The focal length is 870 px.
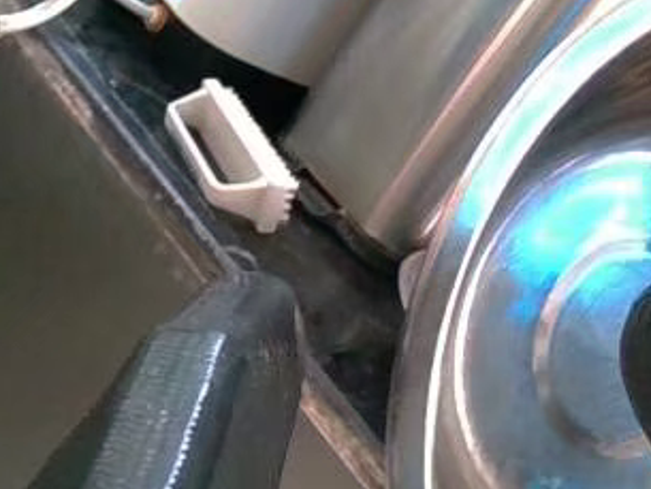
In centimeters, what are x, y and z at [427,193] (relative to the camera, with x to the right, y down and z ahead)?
(4.9, -2.4, 39.4)

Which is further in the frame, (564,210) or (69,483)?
(564,210)

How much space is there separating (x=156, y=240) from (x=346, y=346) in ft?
0.279

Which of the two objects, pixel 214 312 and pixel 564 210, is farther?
pixel 564 210

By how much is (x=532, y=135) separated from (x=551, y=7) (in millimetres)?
282

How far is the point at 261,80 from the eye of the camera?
469 millimetres

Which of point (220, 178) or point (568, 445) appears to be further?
point (220, 178)

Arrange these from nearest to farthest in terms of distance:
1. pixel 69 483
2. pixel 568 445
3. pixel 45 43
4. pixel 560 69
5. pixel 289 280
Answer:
pixel 69 483
pixel 560 69
pixel 568 445
pixel 289 280
pixel 45 43

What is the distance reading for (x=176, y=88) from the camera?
43.3cm

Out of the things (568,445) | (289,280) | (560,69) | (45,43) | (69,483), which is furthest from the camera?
(45,43)

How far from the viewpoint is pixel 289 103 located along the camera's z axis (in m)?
0.458

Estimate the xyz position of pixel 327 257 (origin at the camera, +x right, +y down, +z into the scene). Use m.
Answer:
(0.002, 0.006, 0.377)

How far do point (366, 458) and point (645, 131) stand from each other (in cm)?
16.2

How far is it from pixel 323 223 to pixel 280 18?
0.356 feet

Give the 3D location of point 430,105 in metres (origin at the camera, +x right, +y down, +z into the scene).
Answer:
(0.048, -0.063, 0.384)

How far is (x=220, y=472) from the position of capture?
6.6 cm

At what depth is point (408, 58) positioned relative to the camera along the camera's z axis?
0.391 metres

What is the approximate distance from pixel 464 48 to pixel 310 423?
0.611ft

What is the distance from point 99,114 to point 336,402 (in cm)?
16.6

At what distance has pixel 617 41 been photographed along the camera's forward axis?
112mm

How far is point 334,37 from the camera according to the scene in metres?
0.437

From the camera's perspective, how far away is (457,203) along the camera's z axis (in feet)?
0.356

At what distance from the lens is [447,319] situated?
0.357ft
